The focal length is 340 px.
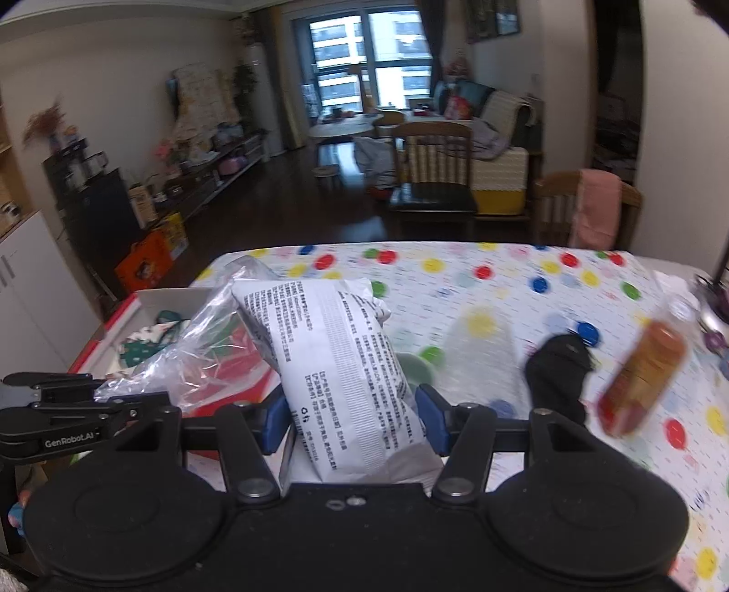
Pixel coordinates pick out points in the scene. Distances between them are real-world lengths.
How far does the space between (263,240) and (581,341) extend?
2288 mm

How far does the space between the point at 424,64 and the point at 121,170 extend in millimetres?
3945

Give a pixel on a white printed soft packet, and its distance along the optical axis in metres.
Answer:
[337,364], 0.134 metres

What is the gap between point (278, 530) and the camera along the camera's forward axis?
0.161ft

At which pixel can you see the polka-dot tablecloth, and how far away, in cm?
[501, 283], 54.5 cm

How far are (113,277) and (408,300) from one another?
2174 mm

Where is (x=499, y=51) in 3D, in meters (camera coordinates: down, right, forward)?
(-2.151, 1.174, 2.014)

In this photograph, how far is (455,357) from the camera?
44.4 cm

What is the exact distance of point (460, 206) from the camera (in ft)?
4.856

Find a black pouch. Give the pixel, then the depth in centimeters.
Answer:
[558, 369], 36.1 centimeters

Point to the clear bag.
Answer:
(214, 346)

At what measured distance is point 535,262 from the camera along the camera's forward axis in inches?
22.64

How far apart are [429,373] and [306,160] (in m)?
4.091

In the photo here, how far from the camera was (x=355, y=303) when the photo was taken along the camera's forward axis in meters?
0.149

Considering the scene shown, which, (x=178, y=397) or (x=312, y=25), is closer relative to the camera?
(x=178, y=397)

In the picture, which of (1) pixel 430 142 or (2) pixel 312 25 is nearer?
(1) pixel 430 142

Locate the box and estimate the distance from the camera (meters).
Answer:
(137, 305), 0.501 meters

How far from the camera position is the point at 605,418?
0.309 metres

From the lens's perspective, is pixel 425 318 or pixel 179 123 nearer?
pixel 425 318

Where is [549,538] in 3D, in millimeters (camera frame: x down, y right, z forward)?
(39, 33, 41)

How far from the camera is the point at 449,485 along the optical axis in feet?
0.201

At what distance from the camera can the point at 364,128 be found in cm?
298.7

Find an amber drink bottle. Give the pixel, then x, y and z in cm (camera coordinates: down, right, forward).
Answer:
(647, 369), at (5.7, 28.5, 23.9)
